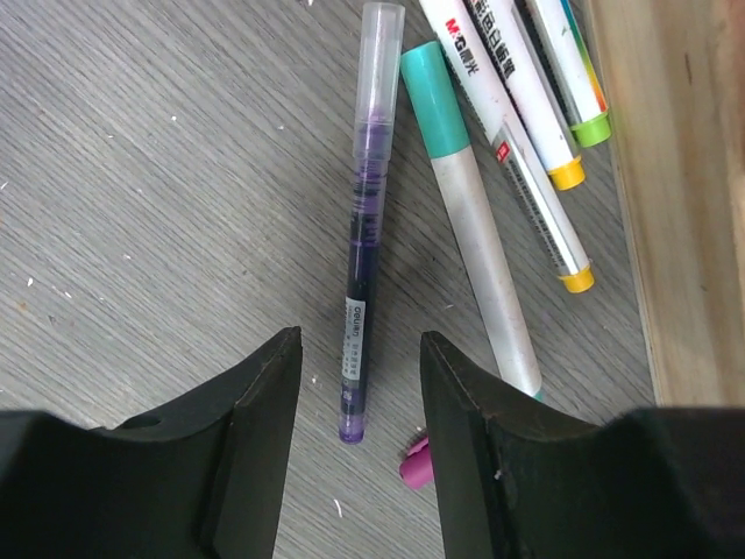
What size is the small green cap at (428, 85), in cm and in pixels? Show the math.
Actual size ≈ 3.0 cm
Opposite edges: (417, 47), (450, 154)
Size in pixels = √((450 - 417)² + (154 - 47)²) = 112 px
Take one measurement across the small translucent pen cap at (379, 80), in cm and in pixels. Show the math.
Actual size ≈ 1.1 cm
Opposite edges: (358, 78), (397, 82)
Size in pixels = √((397 - 358)² + (82 - 78)²) = 39 px
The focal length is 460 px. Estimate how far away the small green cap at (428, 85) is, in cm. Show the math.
Distance from the camera = focal length · actual size / size in pixels = 460 · 3.0 / 112 = 12.3 cm
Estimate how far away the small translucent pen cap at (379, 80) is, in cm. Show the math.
Distance from the camera = focal length · actual size / size in pixels = 460 · 1.1 / 39 = 13.0 cm
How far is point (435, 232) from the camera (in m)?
0.150
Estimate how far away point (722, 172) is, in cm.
9.7
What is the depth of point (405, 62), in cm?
12.7
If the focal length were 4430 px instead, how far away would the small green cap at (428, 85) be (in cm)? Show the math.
Distance from the camera = focal length · actual size / size in pixels = 4430 · 3.0 / 112 = 118.7 cm
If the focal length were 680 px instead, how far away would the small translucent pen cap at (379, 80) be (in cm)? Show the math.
Distance from the camera = focal length · actual size / size in pixels = 680 · 1.1 / 39 = 19.2 cm
